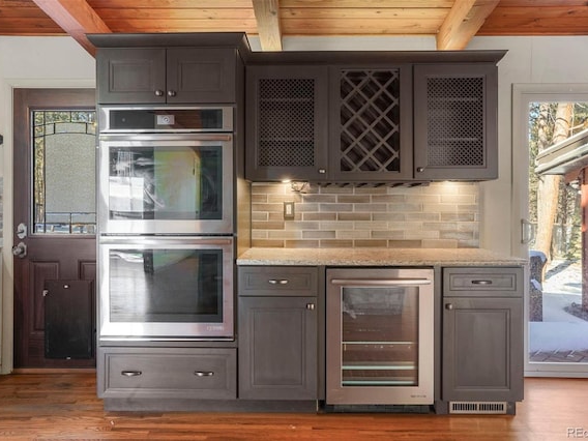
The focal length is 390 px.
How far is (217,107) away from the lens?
221cm

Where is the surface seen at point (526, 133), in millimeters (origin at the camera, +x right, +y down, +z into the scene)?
(1682, -633, 2753)

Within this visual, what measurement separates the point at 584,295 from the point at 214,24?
330cm

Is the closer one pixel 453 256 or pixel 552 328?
pixel 453 256

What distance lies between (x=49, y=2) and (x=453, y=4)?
2.33 metres

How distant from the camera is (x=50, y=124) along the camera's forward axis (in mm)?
2860

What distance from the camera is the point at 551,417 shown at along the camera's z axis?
219 cm

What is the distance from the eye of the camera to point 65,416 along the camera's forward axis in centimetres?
225

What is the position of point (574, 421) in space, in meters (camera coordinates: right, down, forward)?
(1.59, 1.14, 2.15)

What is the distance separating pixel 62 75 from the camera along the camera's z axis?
2.85 metres

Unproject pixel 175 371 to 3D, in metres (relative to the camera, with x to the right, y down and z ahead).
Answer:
(-0.68, 0.86, 2.22)

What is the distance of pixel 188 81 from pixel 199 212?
2.48 ft

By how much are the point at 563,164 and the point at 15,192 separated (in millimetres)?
4000

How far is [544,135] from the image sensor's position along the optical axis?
278 cm

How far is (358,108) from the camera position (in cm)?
252

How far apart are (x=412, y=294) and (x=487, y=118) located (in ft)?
4.03

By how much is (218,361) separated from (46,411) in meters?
1.09

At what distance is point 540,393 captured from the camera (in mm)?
2481

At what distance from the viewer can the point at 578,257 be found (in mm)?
2789

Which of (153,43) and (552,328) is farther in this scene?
(552,328)

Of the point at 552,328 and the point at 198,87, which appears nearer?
the point at 198,87
